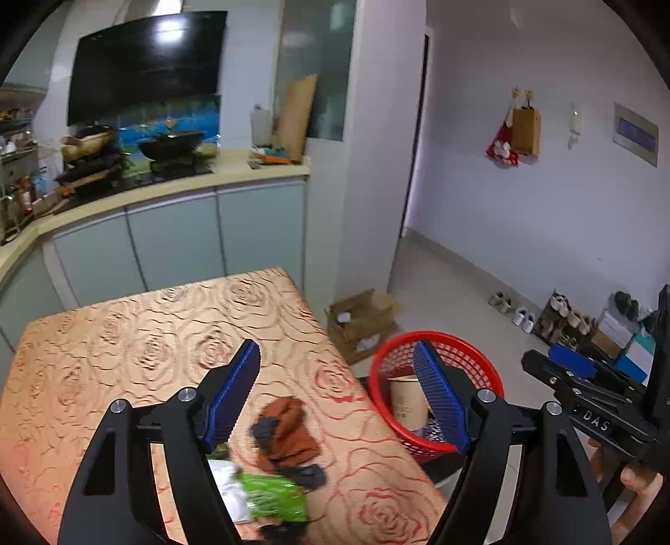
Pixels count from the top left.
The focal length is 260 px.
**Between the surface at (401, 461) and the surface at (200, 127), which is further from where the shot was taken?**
surface at (200, 127)

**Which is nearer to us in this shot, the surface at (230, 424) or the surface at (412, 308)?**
surface at (230, 424)

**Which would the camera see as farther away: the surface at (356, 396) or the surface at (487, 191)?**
surface at (487, 191)

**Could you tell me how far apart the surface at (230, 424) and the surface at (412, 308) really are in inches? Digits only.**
61.1

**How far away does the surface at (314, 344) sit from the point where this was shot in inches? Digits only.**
13.9

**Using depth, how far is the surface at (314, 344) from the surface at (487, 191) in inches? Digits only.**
75.5

